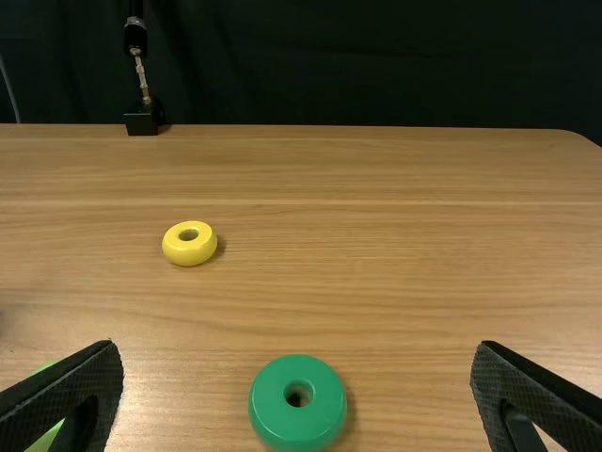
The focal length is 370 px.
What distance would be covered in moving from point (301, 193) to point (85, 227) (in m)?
0.23

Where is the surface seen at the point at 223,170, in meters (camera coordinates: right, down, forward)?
(-0.093, -0.074, 0.475)

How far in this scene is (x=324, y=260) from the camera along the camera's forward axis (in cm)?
33.8

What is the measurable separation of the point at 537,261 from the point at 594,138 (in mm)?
514

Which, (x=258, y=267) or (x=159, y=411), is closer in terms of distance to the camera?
(x=159, y=411)

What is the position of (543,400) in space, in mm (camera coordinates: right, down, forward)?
(46, 32, 67)

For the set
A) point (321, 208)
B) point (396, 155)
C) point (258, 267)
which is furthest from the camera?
point (396, 155)

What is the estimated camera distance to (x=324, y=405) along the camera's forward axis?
0.21 m

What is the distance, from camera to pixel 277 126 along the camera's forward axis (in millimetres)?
597

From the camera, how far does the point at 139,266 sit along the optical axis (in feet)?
1.08

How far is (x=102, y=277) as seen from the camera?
31.7 centimetres

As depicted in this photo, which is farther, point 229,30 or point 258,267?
point 229,30

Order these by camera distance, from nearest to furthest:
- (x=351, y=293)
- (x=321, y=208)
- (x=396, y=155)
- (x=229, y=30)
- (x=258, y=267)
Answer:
1. (x=351, y=293)
2. (x=258, y=267)
3. (x=321, y=208)
4. (x=396, y=155)
5. (x=229, y=30)

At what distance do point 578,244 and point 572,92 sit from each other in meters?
0.43

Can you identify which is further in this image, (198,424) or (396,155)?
(396,155)

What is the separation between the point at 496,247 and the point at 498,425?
314mm

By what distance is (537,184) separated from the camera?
0.46m

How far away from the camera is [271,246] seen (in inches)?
13.94

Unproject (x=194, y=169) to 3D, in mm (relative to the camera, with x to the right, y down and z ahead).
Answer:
(-131, -75, 477)

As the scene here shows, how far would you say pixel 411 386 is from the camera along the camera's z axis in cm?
23.9

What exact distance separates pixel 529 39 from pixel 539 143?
7.39 inches

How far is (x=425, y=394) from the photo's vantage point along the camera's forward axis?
235mm

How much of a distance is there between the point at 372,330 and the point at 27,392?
0.24 m
